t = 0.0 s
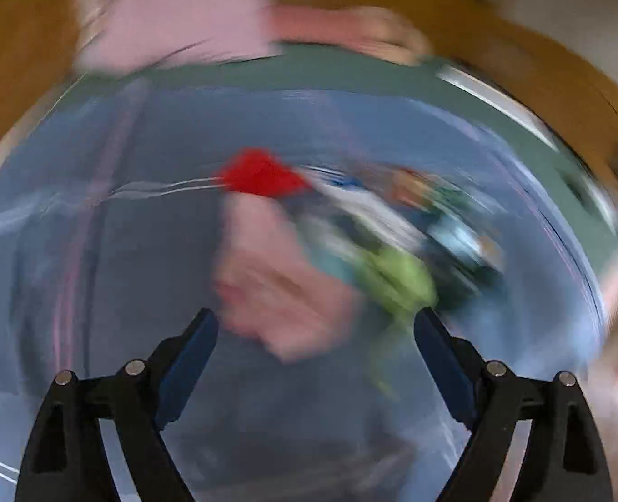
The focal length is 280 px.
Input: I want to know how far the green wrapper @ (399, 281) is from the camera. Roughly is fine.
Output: 8 inches
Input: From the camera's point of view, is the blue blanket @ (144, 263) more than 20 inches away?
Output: no
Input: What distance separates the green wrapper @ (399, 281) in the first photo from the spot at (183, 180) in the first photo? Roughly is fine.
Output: 10 inches
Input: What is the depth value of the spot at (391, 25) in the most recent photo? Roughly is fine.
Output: 30 inches
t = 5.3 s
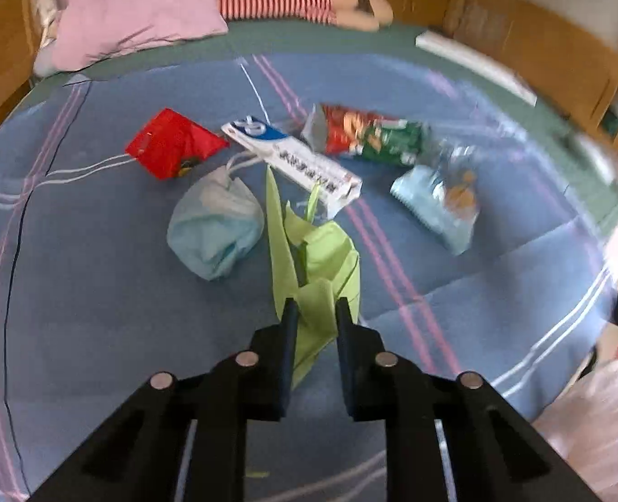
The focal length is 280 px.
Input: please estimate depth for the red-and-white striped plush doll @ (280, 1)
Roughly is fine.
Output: 25 inches
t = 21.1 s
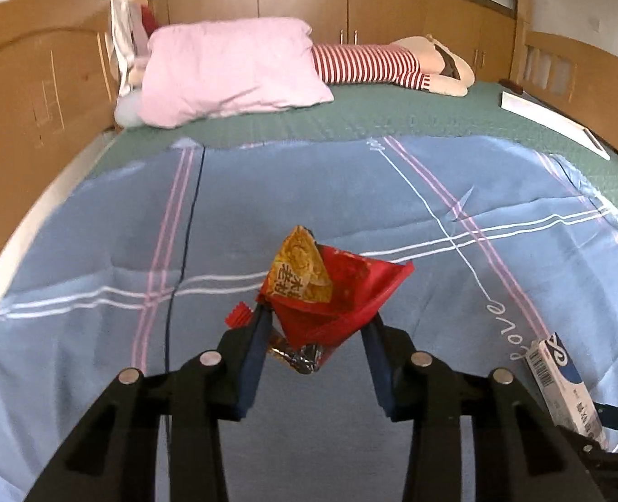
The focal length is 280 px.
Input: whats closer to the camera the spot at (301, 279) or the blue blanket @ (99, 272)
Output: the spot at (301, 279)
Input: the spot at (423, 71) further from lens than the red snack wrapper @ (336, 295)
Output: yes
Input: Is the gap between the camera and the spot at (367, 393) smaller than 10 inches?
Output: yes
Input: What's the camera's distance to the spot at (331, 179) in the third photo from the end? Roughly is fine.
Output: 12 inches
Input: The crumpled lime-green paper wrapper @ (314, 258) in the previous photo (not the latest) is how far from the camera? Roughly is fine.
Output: 6 inches
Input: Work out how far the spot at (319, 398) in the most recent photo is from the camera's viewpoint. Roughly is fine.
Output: 7 inches
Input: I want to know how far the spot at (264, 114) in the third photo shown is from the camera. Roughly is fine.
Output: 23 inches
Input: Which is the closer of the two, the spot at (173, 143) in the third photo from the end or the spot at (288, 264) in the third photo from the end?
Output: the spot at (288, 264) in the third photo from the end
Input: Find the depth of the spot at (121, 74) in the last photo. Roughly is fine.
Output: 24 inches
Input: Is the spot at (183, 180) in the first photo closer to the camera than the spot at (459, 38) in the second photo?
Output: yes
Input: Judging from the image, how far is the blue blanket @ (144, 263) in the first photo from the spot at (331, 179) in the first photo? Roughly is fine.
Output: 8 inches
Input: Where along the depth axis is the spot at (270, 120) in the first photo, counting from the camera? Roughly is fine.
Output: 15 inches
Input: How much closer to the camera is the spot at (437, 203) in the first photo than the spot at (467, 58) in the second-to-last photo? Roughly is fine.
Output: 18 inches
